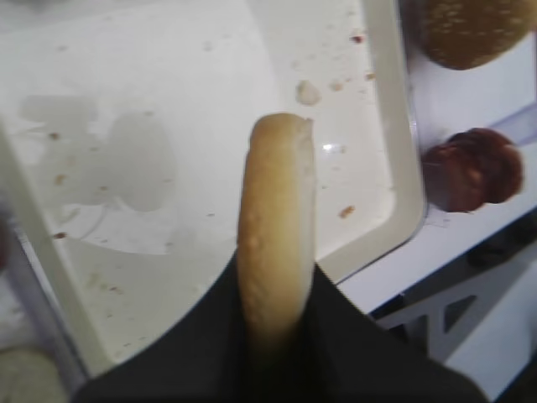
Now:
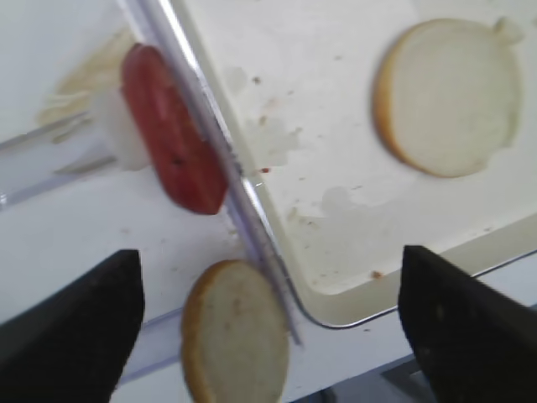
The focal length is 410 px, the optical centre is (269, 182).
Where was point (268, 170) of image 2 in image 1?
[64, 234]
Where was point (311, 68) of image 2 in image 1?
[117, 127]
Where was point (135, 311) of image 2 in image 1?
on the gripper
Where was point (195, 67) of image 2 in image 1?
out of view
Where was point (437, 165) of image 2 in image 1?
hidden
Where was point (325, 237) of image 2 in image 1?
[132, 304]
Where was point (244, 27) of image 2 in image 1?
[37, 78]
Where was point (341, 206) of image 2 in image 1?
[150, 269]
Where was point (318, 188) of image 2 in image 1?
[124, 252]
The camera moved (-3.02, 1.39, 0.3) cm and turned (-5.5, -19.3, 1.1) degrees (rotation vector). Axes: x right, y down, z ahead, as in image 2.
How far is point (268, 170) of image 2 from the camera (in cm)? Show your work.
Same point in image 1: (64, 234)
Lens distortion: small
Corrected for the turn = (64, 234) rotated by (5.5, 19.3, -1.1) degrees = (218, 193)
Parallax in x = 218 - 268 = -50 px
Pixels from centre = 218 - 269 = -51 px
Depth = (focal length * move right - pixels from centre * move ahead) / parallax = (410 * (-3.02) - (-51) * 0.3) / (-50) = (-1238.2 - (-15.3)) / (-50) = -1222.9 / (-50) = 24.5 cm
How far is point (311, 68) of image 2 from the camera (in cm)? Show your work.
Same point in image 1: (117, 127)
Lens distortion: small
Corrected for the turn = (117, 127) rotated by (5.5, 19.3, -1.1) degrees = (259, 92)
Parallax in x = 259 - 311 = -52 px
Pixels from centre = 259 - 269 = -10 px
Depth = (focal length * move right - pixels from centre * move ahead) / parallax = (410 * (-3.02) - (-10) * 0.3) / (-52) = (-1238.2 - (-3)) / (-52) = -1235.2 / (-52) = 23.8 cm
